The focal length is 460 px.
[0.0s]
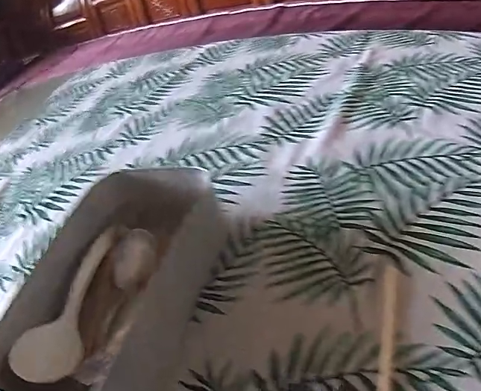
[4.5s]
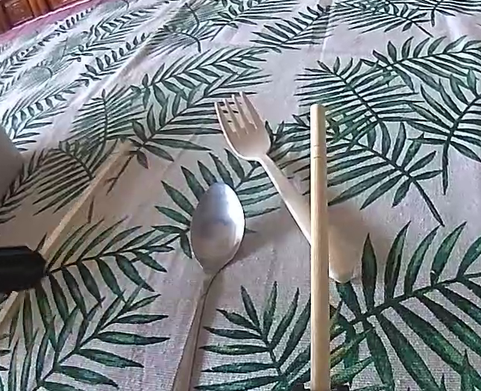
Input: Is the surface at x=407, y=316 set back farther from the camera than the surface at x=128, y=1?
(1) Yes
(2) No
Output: (2)
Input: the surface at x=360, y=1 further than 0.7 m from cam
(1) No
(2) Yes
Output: (1)
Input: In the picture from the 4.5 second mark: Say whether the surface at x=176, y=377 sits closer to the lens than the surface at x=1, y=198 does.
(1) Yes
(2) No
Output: (1)
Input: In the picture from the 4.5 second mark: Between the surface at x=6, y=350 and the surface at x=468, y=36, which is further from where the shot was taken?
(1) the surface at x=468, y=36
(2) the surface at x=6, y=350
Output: (1)
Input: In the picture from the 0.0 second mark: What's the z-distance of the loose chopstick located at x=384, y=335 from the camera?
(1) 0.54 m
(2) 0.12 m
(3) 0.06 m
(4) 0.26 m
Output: (4)
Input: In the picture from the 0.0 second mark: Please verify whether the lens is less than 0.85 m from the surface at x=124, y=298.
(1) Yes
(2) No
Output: (1)
